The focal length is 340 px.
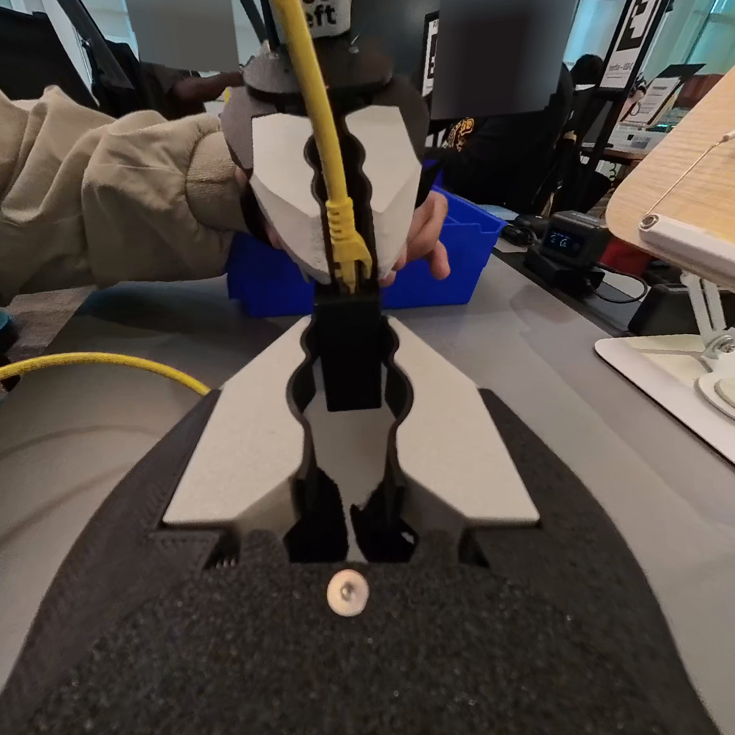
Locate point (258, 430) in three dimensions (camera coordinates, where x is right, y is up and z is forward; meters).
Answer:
(-0.026, -0.015, 0.081)

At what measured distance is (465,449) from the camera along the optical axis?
0.08 meters

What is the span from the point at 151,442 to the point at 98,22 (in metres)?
5.47

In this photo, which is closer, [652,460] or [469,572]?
[469,572]

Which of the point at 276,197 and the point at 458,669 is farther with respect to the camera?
the point at 276,197

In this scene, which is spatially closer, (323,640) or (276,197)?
(323,640)

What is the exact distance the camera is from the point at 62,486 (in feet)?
0.67

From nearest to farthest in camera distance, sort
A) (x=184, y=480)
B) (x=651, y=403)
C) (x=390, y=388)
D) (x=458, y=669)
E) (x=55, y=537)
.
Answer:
1. (x=458, y=669)
2. (x=184, y=480)
3. (x=390, y=388)
4. (x=55, y=537)
5. (x=651, y=403)

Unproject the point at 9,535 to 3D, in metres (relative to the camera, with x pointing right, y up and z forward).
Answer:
(-0.193, -0.089, 0.180)

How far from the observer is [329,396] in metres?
0.14

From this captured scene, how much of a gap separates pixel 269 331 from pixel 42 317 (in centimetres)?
177.9

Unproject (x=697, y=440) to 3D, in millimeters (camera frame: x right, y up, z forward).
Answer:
(258, -56, 286)

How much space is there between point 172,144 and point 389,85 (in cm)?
19.1

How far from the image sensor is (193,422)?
0.271 ft

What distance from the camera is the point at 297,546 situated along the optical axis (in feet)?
0.63

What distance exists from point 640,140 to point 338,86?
3.26m

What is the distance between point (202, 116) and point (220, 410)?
290 mm

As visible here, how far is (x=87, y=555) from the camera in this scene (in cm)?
5.7

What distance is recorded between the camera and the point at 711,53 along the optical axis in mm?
4439

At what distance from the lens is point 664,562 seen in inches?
8.12

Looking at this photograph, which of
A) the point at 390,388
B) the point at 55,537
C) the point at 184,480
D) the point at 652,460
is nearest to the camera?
the point at 184,480

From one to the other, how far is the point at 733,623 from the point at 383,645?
0.24m

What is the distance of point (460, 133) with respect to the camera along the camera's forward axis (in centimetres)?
111.1
